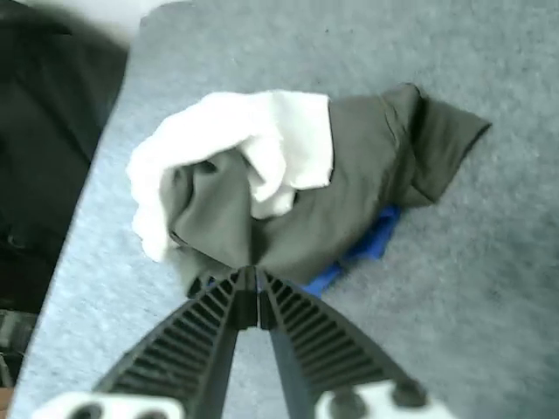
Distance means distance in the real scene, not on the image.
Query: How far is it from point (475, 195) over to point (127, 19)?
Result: 591 millimetres.
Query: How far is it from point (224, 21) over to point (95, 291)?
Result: 369 millimetres.
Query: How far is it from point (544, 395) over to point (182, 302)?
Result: 287 millimetres.
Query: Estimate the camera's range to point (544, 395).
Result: 230 millimetres.
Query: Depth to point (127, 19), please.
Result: 629 millimetres.
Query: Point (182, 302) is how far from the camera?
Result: 375 millimetres.
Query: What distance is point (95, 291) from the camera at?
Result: 435 millimetres.
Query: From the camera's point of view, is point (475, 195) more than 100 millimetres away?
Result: Yes.
